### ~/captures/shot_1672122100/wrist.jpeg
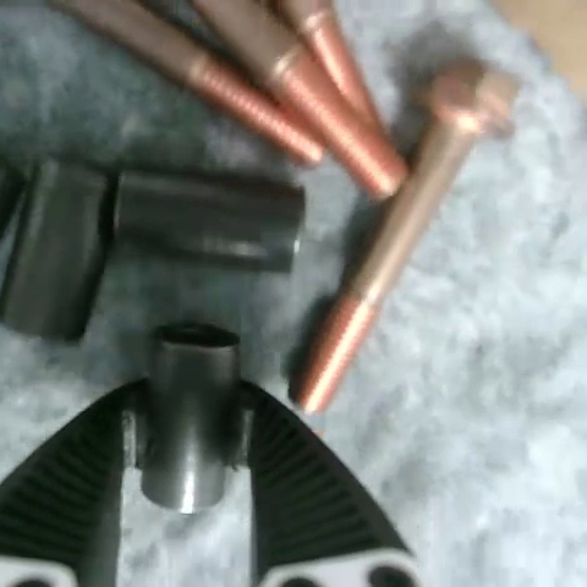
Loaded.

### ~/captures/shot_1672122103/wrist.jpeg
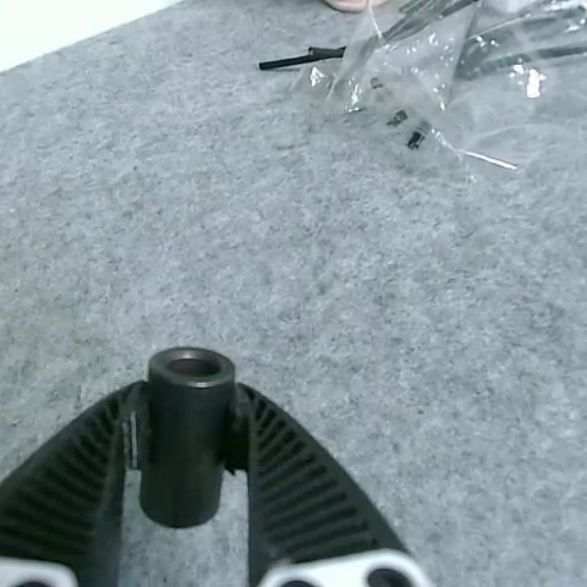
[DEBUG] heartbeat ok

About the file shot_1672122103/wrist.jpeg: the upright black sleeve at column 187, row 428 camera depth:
123 millimeters
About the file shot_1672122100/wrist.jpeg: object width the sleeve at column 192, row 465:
18 millimeters
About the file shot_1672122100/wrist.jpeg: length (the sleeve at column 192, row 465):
37 millimeters
